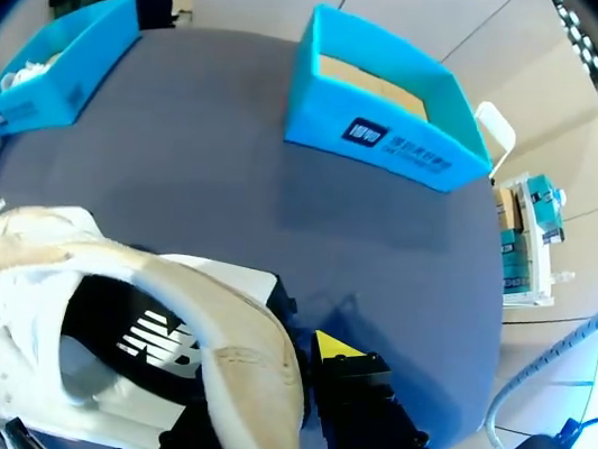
As for the spot at (258, 51) and the spot at (470, 171), the farther away is the spot at (258, 51).
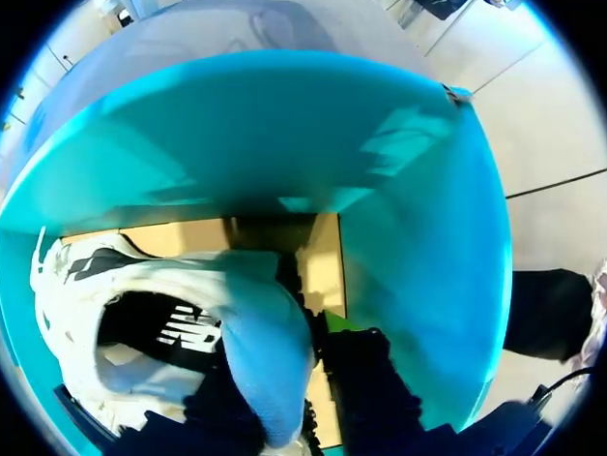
As for the spot at (349, 190) and the spot at (421, 286), the farther away is the spot at (349, 190).
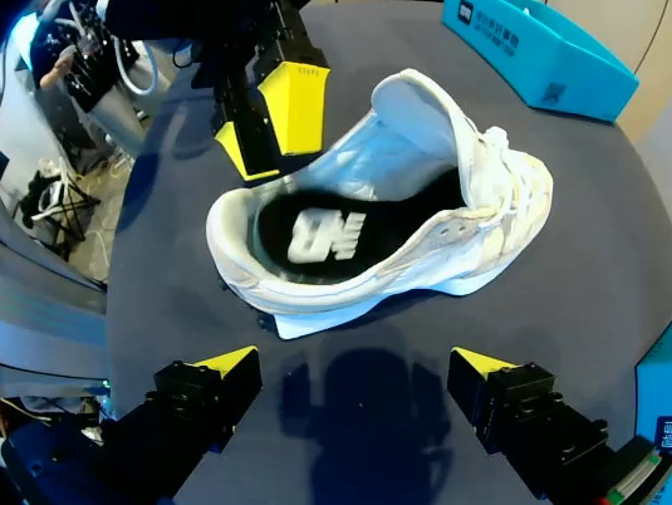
As for the spot at (568, 141) and the spot at (528, 222), the farther away is the spot at (568, 141).
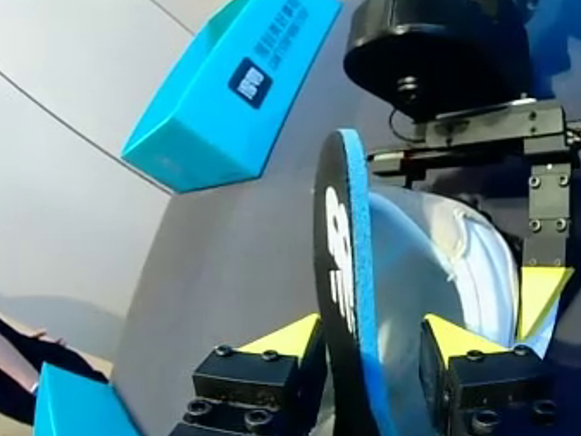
As for the spot at (159, 190) and the spot at (209, 155), the farther away is the spot at (159, 190).
